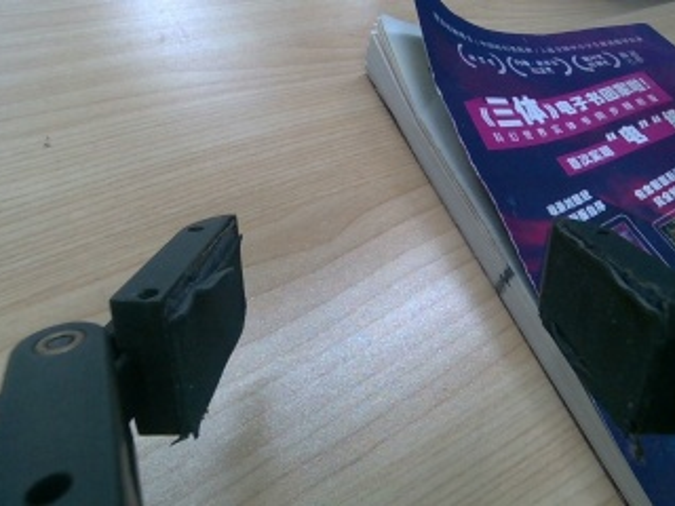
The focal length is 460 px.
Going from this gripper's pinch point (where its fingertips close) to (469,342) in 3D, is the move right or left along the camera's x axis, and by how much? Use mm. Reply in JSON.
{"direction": "right", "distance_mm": 31}

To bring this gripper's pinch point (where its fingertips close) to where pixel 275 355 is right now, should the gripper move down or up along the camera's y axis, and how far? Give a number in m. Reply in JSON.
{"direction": "down", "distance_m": 0.035}

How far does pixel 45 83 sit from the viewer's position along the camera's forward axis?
0.20 meters

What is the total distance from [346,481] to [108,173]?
135mm

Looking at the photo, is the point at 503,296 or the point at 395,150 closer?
the point at 503,296

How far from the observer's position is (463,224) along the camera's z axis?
16.7 centimetres

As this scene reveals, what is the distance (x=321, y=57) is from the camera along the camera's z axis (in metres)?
0.23

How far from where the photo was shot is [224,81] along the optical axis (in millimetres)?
208

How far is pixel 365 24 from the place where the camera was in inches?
9.65

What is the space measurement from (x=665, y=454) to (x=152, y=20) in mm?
268

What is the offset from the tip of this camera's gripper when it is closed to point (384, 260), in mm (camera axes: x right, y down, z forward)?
(6, 7, 53)

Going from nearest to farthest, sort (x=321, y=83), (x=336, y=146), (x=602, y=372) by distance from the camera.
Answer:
(x=602, y=372)
(x=336, y=146)
(x=321, y=83)

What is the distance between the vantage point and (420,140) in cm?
17.9

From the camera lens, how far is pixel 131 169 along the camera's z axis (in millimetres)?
175

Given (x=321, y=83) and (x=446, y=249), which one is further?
(x=321, y=83)

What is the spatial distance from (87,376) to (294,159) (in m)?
0.13

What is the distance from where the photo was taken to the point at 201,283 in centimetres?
8.4

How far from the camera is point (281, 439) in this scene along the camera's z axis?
12.5 cm

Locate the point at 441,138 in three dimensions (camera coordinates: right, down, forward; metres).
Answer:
(0.039, -0.043, 0.169)

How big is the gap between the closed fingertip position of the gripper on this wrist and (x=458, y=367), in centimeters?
5.8

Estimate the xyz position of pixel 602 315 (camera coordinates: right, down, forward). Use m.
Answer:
(0.048, 0.011, 0.080)

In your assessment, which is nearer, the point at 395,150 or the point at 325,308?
the point at 325,308

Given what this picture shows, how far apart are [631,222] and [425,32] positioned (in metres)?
0.11

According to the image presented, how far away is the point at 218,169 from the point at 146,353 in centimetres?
11.7

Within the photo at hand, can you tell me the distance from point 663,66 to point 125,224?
272 millimetres

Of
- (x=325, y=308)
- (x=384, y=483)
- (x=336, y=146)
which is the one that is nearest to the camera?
(x=384, y=483)

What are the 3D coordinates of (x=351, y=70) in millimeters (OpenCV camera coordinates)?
(7, -88, 221)
